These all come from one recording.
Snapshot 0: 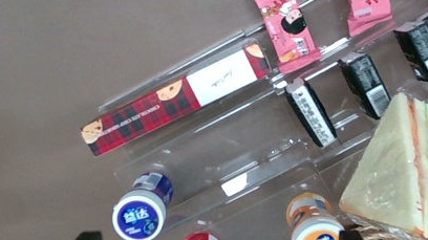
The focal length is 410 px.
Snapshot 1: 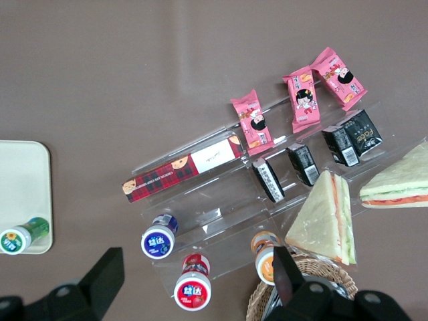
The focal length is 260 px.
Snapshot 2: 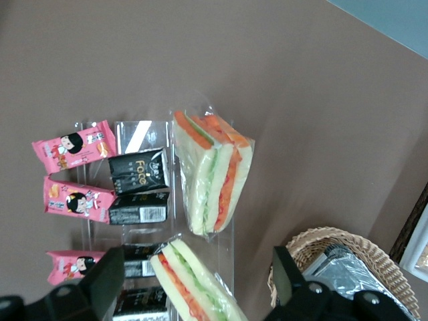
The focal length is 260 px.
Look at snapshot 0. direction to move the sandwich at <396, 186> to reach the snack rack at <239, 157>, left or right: left
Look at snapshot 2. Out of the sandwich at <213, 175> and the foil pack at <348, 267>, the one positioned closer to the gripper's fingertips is the sandwich.
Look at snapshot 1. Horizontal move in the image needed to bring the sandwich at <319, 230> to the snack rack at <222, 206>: left.
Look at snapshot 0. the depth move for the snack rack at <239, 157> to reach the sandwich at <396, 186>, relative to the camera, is closer
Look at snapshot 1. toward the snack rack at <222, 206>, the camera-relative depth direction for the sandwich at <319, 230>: farther
